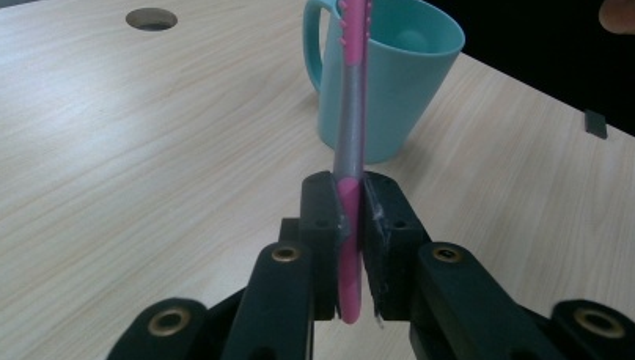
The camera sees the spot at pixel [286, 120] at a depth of 0.291 metres.
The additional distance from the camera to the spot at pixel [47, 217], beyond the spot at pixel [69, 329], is 0.033 metres.
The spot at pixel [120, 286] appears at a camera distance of 0.182 metres.
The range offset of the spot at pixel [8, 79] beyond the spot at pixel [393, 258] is 0.188 metres.
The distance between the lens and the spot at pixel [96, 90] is 0.273 metres.
